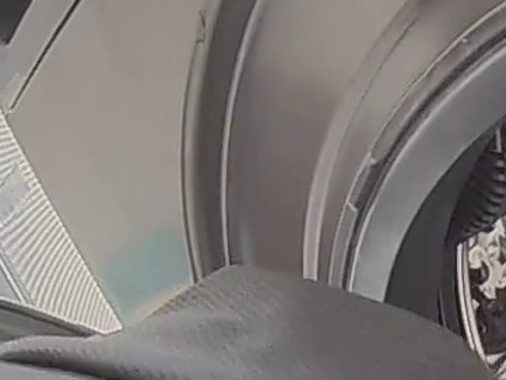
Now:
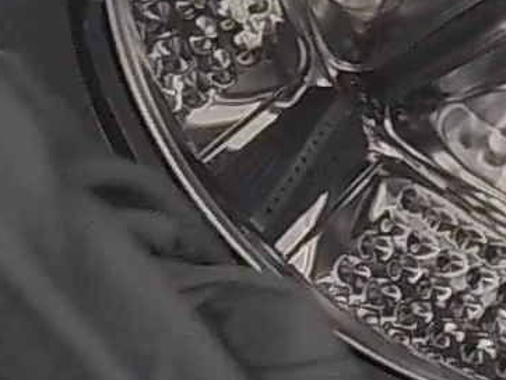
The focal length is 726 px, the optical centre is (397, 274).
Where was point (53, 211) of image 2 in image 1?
moved
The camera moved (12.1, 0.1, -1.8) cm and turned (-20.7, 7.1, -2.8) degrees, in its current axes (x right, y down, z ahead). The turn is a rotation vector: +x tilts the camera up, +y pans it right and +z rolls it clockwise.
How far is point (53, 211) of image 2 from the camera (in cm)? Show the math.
Match in image 1: it moved, so can't triangulate
Depth by eye ≈ 14.0 cm
